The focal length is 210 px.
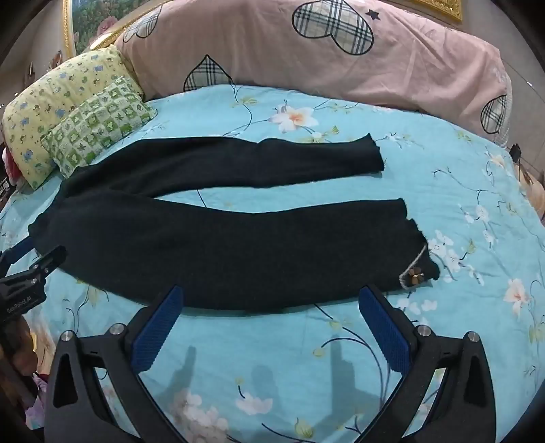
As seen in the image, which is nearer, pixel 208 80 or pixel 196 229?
pixel 196 229

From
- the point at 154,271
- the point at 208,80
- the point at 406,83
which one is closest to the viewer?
the point at 154,271

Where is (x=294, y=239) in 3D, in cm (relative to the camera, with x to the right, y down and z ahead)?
(2.2, 1.3, 19.9)

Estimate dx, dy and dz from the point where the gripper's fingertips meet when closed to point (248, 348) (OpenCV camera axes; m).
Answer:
(-0.019, 0.059, 0.014)

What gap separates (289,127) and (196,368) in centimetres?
41.0

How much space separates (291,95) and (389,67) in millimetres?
273

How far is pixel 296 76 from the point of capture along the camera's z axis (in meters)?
0.430

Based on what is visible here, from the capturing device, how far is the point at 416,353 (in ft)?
0.175

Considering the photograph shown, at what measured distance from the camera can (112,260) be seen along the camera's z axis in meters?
0.199

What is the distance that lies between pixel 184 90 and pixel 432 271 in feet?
2.384

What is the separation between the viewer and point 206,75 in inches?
18.48

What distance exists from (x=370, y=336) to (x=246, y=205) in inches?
7.83

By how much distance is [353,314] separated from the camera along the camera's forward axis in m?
0.146

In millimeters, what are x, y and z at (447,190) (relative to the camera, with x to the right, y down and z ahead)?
(262, -52, 226)

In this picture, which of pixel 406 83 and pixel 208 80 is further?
pixel 208 80

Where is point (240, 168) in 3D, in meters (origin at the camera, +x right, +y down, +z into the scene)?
(-0.044, -0.082, 0.292)

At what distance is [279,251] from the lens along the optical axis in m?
0.193

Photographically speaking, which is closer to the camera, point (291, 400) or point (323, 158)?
point (291, 400)

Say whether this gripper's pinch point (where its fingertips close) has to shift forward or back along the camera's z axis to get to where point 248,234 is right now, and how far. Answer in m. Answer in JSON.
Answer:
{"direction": "forward", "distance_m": 0.081}

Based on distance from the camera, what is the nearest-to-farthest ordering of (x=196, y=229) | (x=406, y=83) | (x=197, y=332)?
(x=197, y=332) → (x=196, y=229) → (x=406, y=83)

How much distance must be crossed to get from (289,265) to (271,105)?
0.399 metres

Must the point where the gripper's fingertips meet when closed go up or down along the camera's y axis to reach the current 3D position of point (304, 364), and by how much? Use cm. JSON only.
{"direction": "down", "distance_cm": 6.6}

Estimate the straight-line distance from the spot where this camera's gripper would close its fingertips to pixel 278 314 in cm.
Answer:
4.5

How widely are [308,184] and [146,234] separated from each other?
0.216m

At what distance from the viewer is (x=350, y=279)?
163 mm

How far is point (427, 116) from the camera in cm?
36.8

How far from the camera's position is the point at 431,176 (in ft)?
0.814
